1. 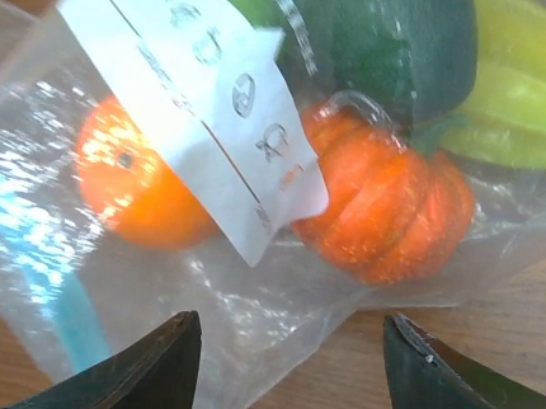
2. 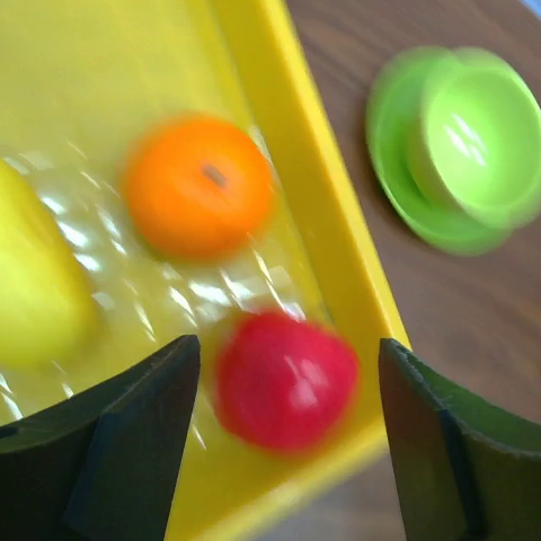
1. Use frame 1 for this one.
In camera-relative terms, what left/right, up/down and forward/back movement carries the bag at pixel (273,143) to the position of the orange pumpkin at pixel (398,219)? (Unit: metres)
0.041 meters right, then 0.020 meters down, then 0.024 meters forward
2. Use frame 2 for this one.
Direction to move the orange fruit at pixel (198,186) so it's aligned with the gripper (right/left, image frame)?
Right
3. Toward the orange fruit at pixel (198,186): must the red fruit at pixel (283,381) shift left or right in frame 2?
Left
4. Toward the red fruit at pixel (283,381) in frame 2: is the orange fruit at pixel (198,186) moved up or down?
Down
